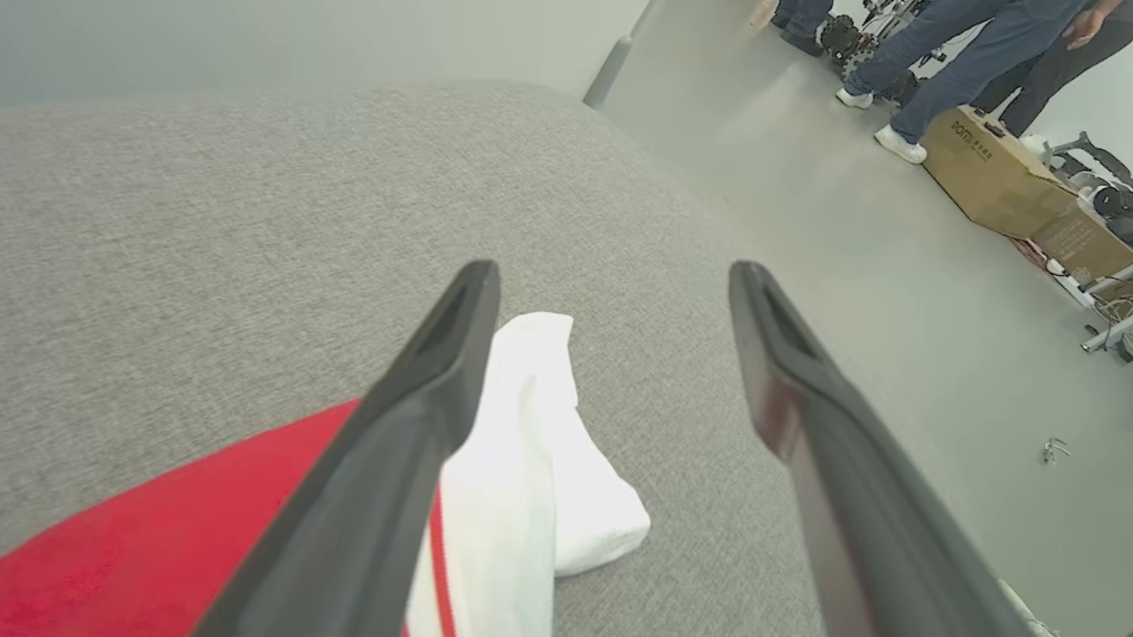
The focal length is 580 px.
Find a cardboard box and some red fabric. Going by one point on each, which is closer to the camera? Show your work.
Cardboard box: pixel (984, 168), depth ≈ 229.0 cm
Red fabric: pixel (54, 611), depth ≈ 11.6 cm
Compare the depths: 11.6 < 229.0
Closer to the camera: red fabric
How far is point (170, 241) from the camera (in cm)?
21.4
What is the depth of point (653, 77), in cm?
183.4
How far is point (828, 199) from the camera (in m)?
1.840
